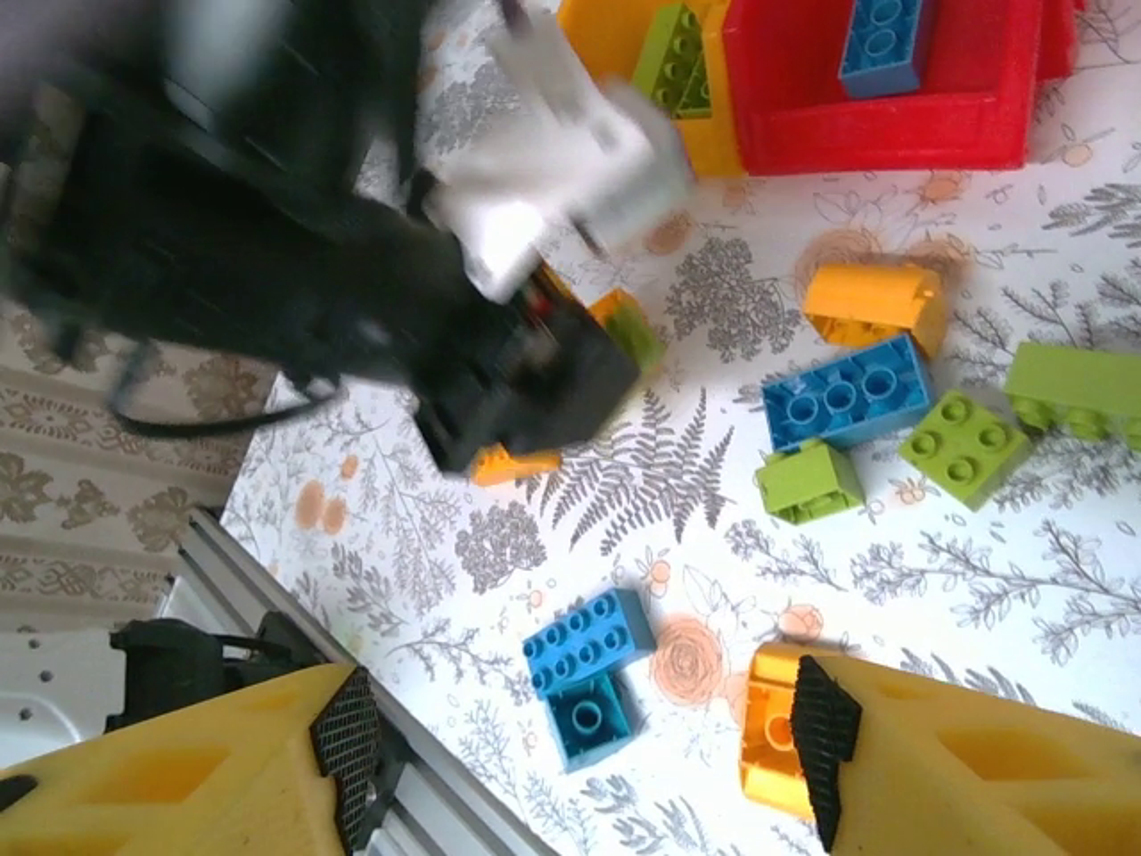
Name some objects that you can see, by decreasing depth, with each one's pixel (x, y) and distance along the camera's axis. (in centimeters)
blue toy brick: [591, 723], 32.9 cm
blue toy brick: [612, 632], 32.3 cm
blue toy brick: [888, 41], 31.4 cm
orange toy brick: [851, 305], 27.7 cm
blue toy brick: [870, 393], 27.7 cm
green toy brick: [815, 482], 26.9 cm
orange toy brick: [772, 774], 25.9 cm
red plastic container: [974, 106], 25.6 cm
green toy brick: [968, 452], 25.0 cm
green toy brick: [1093, 395], 21.9 cm

